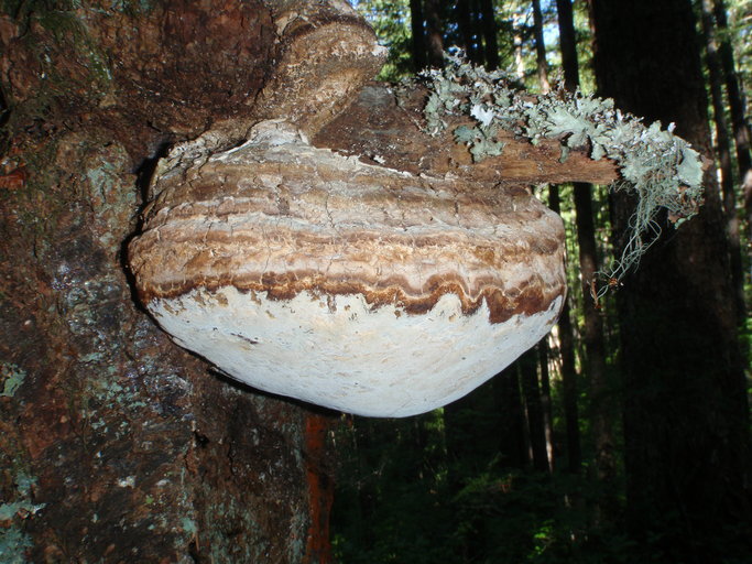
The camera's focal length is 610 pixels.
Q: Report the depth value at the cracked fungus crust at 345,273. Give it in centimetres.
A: approx. 33.6 cm
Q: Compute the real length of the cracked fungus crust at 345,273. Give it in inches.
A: approx. 9.8 in
